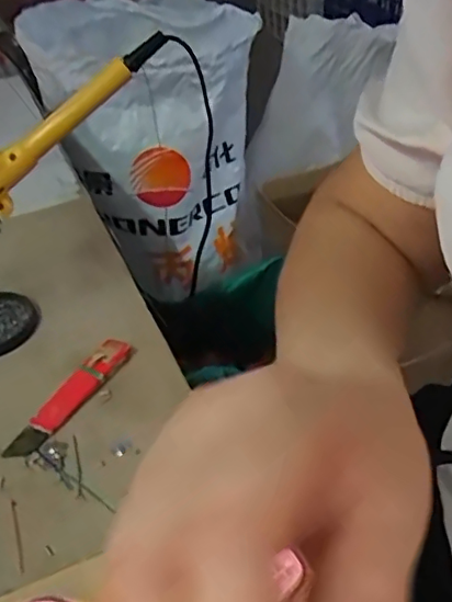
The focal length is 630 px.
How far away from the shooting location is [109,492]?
1.188ft

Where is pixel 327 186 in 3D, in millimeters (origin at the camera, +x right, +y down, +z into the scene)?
(61, -69, 374)

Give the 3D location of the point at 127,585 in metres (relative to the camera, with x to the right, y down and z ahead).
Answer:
(-0.018, 0.051, 0.115)

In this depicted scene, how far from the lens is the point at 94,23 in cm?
98.0

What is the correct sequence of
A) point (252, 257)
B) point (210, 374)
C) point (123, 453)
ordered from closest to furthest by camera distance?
point (123, 453) < point (210, 374) < point (252, 257)

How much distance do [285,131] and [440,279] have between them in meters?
0.849

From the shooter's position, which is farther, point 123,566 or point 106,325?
point 106,325

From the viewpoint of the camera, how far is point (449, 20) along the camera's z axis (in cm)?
24.5

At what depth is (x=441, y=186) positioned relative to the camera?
0.845ft

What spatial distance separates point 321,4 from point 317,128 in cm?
179.6

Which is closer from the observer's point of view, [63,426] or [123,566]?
[123,566]

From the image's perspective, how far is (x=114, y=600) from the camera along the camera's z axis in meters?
0.115

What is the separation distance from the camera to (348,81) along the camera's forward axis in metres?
1.105

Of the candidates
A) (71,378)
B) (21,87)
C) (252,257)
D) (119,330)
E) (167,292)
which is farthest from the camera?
(252,257)

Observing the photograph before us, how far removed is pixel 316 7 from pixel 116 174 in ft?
7.108

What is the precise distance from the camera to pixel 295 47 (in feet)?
3.663

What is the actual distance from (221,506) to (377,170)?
0.245 metres

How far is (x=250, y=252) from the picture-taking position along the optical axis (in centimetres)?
120.7

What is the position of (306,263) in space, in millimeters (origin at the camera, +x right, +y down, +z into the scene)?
(45, -21, 345)

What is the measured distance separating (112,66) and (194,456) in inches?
13.08

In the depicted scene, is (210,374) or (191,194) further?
(191,194)

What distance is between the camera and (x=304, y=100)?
1.123 meters
